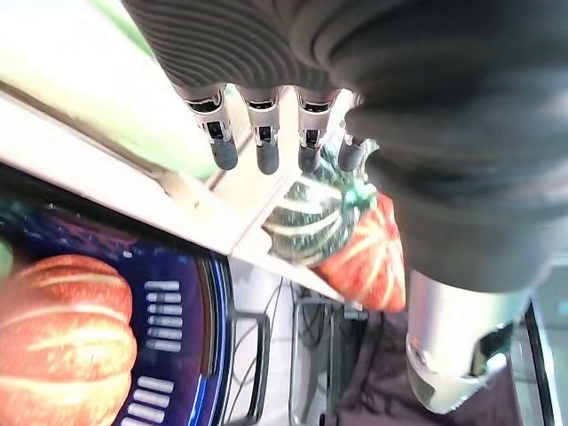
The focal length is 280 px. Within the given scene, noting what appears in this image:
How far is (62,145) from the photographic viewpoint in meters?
0.162

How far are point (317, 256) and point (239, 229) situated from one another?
0.449 ft

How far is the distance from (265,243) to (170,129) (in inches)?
5.07

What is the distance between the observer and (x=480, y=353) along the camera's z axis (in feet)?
0.194

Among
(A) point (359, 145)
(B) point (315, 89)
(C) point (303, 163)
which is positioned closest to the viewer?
(B) point (315, 89)

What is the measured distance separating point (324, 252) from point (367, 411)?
2.799ft

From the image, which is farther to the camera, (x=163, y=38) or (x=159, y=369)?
(x=159, y=369)

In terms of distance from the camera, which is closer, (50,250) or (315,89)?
(315,89)

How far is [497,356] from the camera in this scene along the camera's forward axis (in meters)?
0.060

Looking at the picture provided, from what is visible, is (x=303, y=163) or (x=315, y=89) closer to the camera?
(x=315, y=89)

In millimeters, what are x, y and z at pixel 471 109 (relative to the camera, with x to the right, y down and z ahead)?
(27, -18, 41)

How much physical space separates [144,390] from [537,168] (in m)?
0.433

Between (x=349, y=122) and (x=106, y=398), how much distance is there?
350mm

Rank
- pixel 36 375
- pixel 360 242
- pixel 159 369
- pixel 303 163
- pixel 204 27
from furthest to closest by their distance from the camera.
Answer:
1. pixel 360 242
2. pixel 159 369
3. pixel 36 375
4. pixel 303 163
5. pixel 204 27

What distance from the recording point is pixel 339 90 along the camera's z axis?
0.381 ft

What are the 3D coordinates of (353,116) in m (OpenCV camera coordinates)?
(0.014, -0.025, 0.061)

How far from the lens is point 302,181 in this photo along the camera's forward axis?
0.286 m

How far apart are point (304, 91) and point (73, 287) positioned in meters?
0.301

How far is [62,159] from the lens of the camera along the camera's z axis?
0.505 ft

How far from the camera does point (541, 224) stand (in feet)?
0.147

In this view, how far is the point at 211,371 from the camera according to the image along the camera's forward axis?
1.113ft

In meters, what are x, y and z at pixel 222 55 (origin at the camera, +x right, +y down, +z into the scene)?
(-0.018, -0.047, 0.075)

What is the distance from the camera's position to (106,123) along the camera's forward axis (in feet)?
0.648
